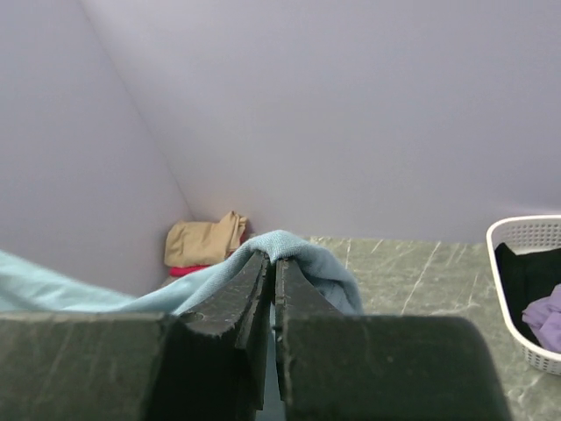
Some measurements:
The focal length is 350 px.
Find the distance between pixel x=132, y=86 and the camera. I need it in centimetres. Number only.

100

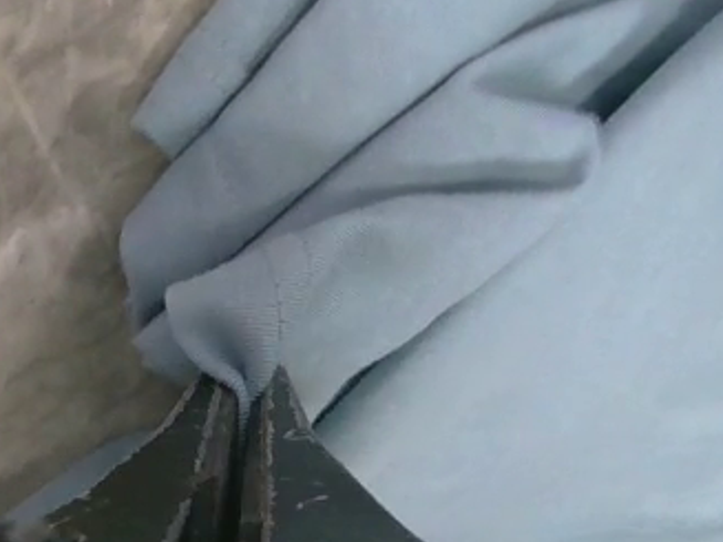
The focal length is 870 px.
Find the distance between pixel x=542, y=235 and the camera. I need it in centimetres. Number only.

18

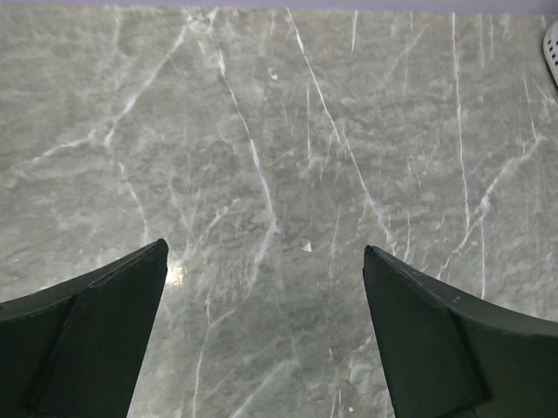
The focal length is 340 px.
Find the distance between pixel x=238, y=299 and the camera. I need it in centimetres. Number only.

32

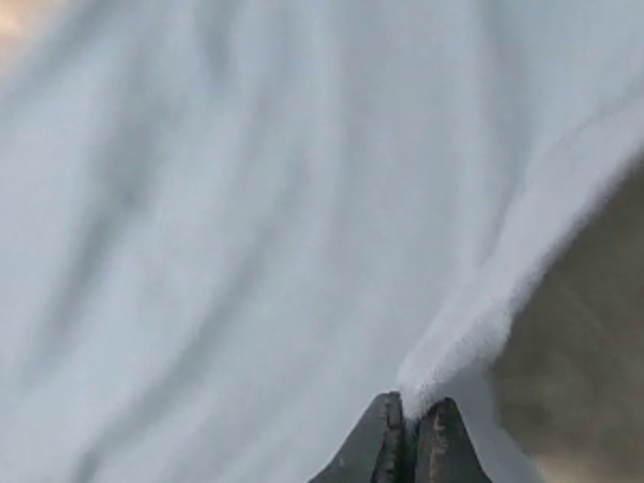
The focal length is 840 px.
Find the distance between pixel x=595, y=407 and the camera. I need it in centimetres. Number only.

33

